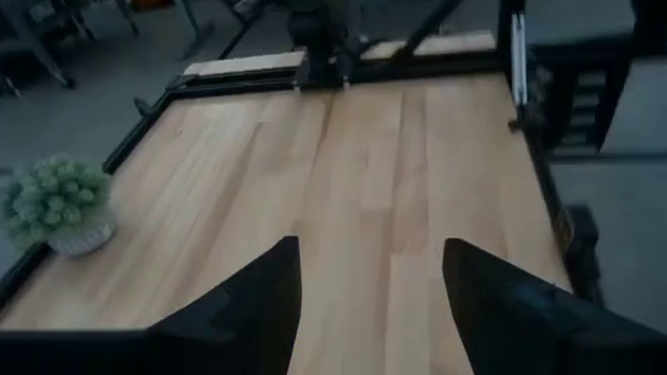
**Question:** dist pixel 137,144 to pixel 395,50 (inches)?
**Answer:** About 22.9 in, straight-line.

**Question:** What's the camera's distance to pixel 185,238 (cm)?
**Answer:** Close to 58.5 cm.

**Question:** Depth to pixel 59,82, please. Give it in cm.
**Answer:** That's 341.0 cm.

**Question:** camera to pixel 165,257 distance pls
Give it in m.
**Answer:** 0.565 m.

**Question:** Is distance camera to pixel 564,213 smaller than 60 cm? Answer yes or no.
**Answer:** yes

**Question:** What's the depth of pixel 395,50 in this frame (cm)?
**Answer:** That's 87.9 cm.

